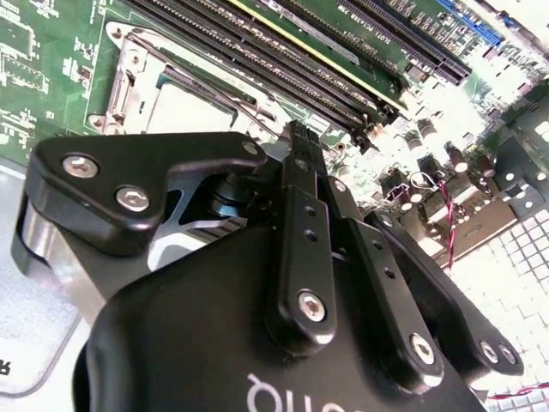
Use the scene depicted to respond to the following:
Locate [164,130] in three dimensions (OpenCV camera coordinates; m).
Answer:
(-0.060, -0.041, 0.188)

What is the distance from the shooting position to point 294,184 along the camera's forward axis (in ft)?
0.378

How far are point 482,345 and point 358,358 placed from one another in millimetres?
41

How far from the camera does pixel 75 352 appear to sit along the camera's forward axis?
0.582 ft

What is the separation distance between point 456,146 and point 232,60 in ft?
0.421

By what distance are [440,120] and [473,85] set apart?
2.2cm

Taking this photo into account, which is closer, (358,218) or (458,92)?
(358,218)

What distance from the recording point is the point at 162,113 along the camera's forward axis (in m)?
0.180

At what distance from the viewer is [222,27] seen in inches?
5.98

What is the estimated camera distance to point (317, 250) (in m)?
0.085

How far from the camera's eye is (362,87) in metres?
0.165

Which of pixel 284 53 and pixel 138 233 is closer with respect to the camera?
pixel 138 233

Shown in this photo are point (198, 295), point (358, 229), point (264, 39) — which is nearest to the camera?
point (198, 295)

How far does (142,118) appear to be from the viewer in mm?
185

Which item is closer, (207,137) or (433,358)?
(433,358)

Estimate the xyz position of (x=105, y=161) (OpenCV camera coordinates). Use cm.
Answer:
(-3.9, -1.0, 8.0)

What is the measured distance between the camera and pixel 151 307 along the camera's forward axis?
0.059 meters

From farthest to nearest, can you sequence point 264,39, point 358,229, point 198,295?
point 264,39 → point 358,229 → point 198,295

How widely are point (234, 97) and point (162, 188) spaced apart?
105 millimetres

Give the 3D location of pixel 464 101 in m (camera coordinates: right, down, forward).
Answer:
(0.096, -0.052, 0.169)

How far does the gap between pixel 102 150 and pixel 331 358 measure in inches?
2.78

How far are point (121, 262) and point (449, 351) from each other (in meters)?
0.089

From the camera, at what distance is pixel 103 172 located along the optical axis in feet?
0.252
